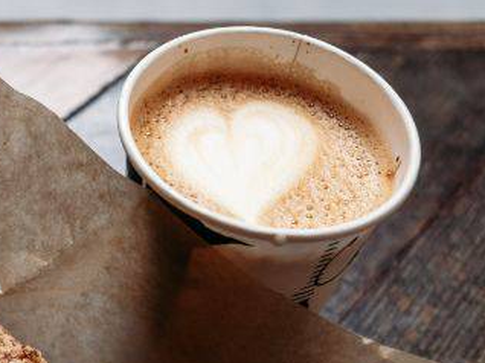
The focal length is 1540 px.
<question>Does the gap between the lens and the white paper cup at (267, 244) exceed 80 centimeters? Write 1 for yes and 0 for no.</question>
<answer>0</answer>
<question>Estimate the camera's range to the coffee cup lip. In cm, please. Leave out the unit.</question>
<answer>37.1</answer>
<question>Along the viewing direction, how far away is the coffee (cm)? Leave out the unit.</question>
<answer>40.2</answer>
